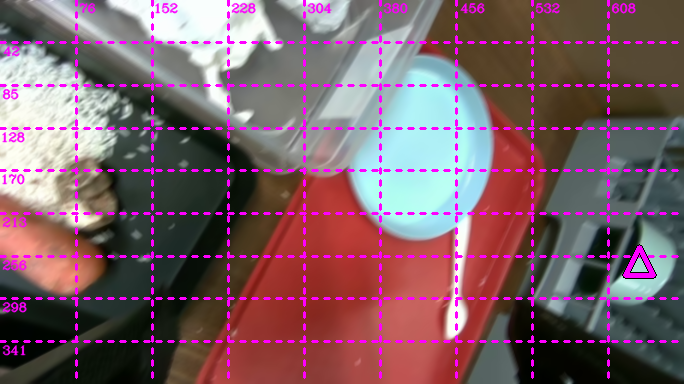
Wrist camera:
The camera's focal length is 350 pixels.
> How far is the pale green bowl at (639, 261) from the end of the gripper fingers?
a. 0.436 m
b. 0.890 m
a
